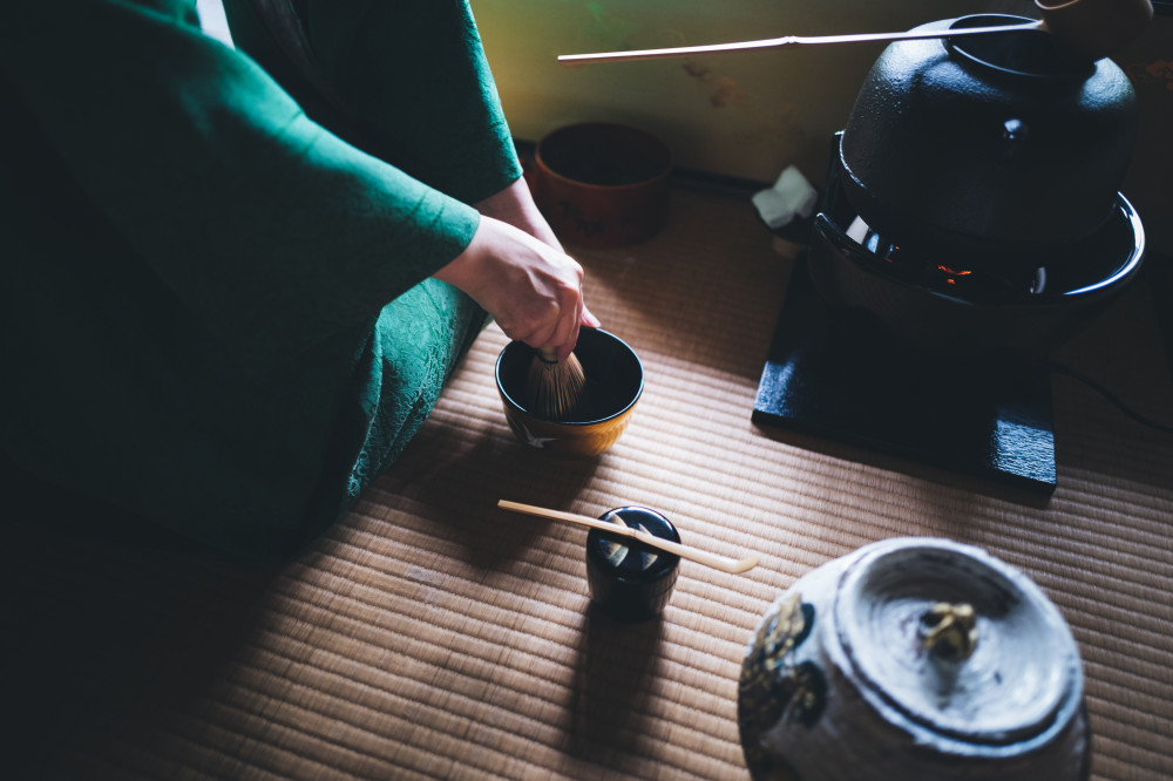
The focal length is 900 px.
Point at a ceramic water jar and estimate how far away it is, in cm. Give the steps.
Pixel: (914, 674)
Edge pixels: (741, 671), (1079, 674)
Size in pixels = sqrt((1079 - 741)**2 + (674 - 671)**2) = 338 px
True size ~ 17.1 cm
Depth = focal length * true size / size in pixels = 900 * 17.1 / 338 = 45.5 cm
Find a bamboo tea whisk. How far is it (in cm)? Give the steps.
Pixel: (555, 385)
Edge pixels: (551, 347), (557, 420)
Size in pixels = sqrt((557 - 551)**2 + (420 - 347)**2) = 73 px
True size ~ 6.3 cm
Depth = focal length * true size / size in pixels = 900 * 6.3 / 73 = 77.7 cm
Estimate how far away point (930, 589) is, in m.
0.484
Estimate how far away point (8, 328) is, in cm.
60.9
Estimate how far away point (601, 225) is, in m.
1.058
